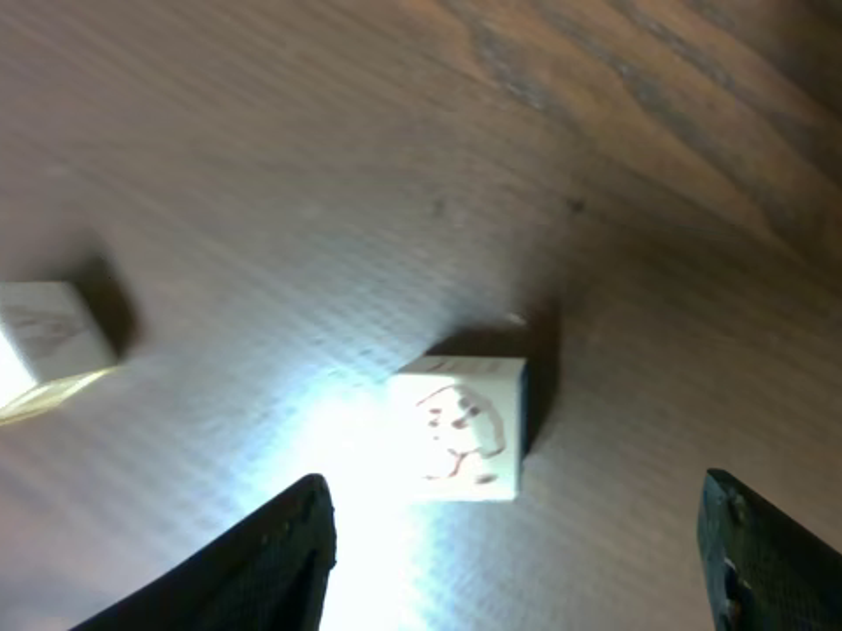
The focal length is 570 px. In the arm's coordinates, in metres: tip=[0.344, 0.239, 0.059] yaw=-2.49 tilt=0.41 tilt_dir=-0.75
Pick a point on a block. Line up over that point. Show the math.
Block: pixel (32, 351)
Spot straight below the gripper: (517, 456)
Offset right in the image: about -0.127 m
Offset up in the image: about 0.023 m
Image right, in the arm's axes = (cos(yaw), sin(yaw)) = (cos(-2.49), sin(-2.49)) = (-0.795, -0.606)
Image up, in the arm's axes = (-sin(yaw), cos(yaw)) = (0.606, -0.795)
Move = offset right * image right + offset up * image up = -0.127 * (-0.795, -0.606) + 0.023 * (0.606, -0.795) = (0.115, 0.059) m
Target = tip + move = (0.344, 0.239) + (0.115, 0.059) = (0.459, 0.298) m
Distance to move = sqrt(0.115^2 + 0.059^2) = 0.129 m
Lined up before moving (within 0.02 m)? 0.129 >= 0.02, so no
